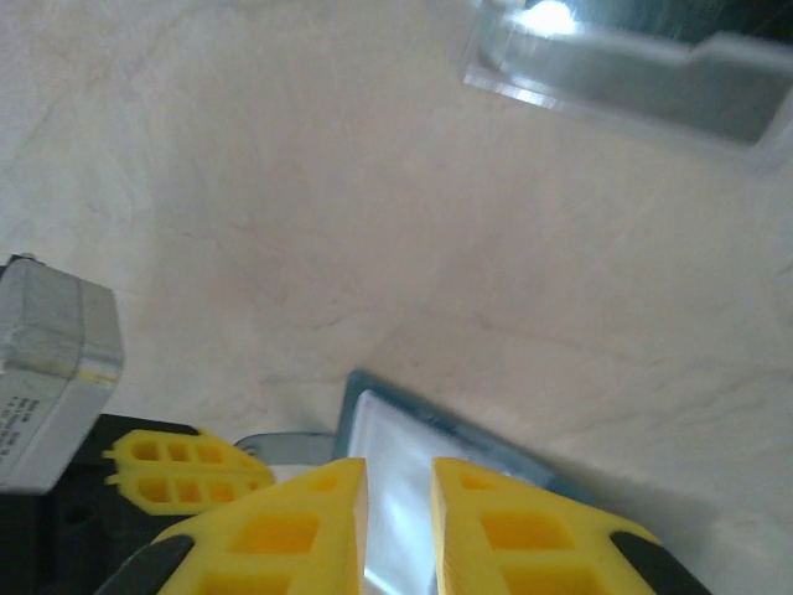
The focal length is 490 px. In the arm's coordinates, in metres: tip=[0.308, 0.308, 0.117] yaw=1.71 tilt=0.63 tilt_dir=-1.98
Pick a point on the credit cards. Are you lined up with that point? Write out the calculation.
Credit cards: at (620, 68)
Spot straight below the gripper: (546, 357)
Offset right in the picture ≈ 0.022 m
Offset up in the picture ≈ 0.096 m
Picture right, in the arm's axes = (cos(yaw), sin(yaw)) = (cos(1.71), sin(1.71)) = (-0.139, 0.990)
Picture up, in the arm's axes = (-sin(yaw), cos(yaw)) = (-0.990, -0.139)
Move = offset right × picture right + offset up × picture up = 0.022 × (-0.139, 0.990) + 0.096 × (-0.990, -0.139) = (-0.098, 0.008) m
Target = tip + move = (0.308, 0.308) + (-0.098, 0.008) = (0.210, 0.316) m
Length of the move = √((-0.098)² + 0.008²) = 0.098 m
Lined up (within 0.02 m)? 0.098 ≥ 0.02, so no
